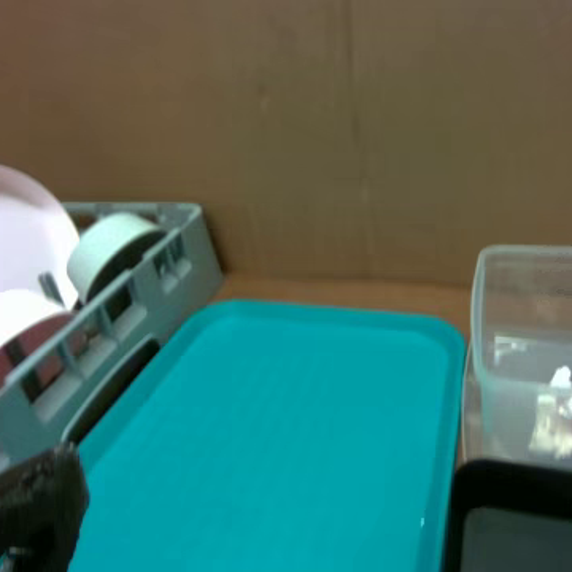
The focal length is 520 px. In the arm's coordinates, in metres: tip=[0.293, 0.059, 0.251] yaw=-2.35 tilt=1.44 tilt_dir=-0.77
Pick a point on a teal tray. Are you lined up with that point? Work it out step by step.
Teal tray: at (267, 450)
Where the gripper would land, going straight down: below the picture
Error right in the picture ≈ -0.077 m
Error up in the picture ≈ 0.226 m
Picture right, in the arm's axes = (cos(yaw), sin(yaw)) = (cos(-2.35), sin(-2.35)) = (-0.703, -0.711)
Picture up, in the arm's axes = (-sin(yaw), cos(yaw)) = (0.711, -0.703)
Move = error right * picture right + error up * picture up = -0.077 * (-0.703, -0.711) + 0.226 * (0.711, -0.703) = (0.215, -0.104) m
New position = tip + move = (0.293, 0.059) + (0.215, -0.104) = (0.508, -0.045) m
Length of the move = sqrt(0.215^2 + (-0.104)^2) = 0.239 m
Lined up (within 0.02 m)? 0.239 >= 0.02, so no
